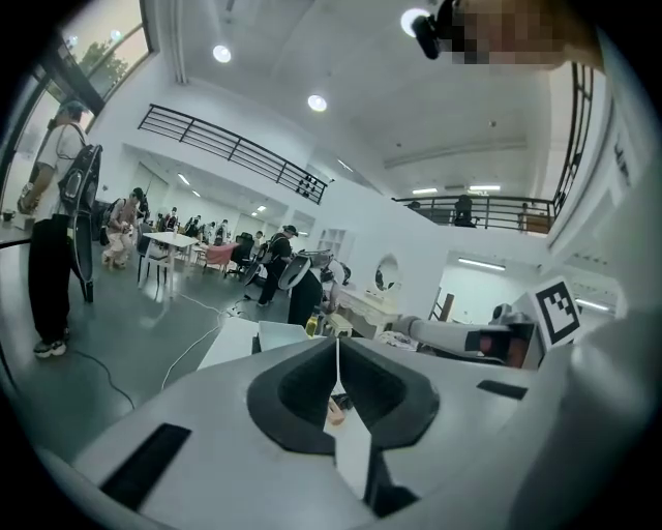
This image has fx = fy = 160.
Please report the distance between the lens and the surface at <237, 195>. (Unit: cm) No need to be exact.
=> 419
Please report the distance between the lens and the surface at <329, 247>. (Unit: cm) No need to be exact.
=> 340
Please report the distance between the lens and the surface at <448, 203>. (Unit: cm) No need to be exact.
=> 361
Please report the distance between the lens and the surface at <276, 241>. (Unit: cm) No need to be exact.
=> 222
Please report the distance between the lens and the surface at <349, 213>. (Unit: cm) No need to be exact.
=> 353
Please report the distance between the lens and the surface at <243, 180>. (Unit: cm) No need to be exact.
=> 346
